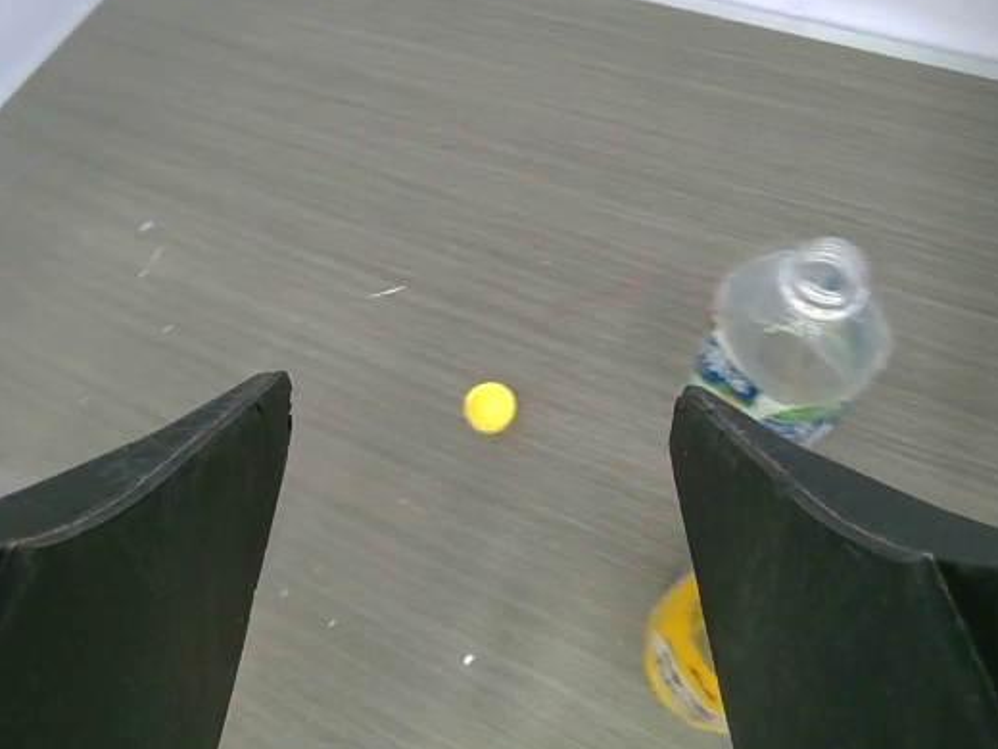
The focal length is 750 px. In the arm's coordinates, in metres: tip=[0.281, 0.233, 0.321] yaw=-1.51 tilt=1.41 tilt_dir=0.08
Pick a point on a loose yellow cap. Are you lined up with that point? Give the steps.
Loose yellow cap: at (490, 408)
Spot straight below the gripper: (565, 619)
Offset right in the image: about -0.040 m
Offset up in the image: about 0.121 m
Image right, in the arm's axes = (cos(yaw), sin(yaw)) = (cos(-1.51), sin(-1.51)) = (0.061, -0.998)
Image up, in the arm's axes = (-sin(yaw), cos(yaw)) = (0.998, 0.061)
Move = offset right * image right + offset up * image up = -0.040 * (0.061, -0.998) + 0.121 * (0.998, 0.061) = (0.118, 0.047) m
Goal = tip + move = (0.281, 0.233) + (0.118, 0.047) = (0.399, 0.280) m
Distance to move = sqrt(0.118^2 + 0.047^2) = 0.127 m
Lined up (within 0.02 m)? 0.127 >= 0.02, so no
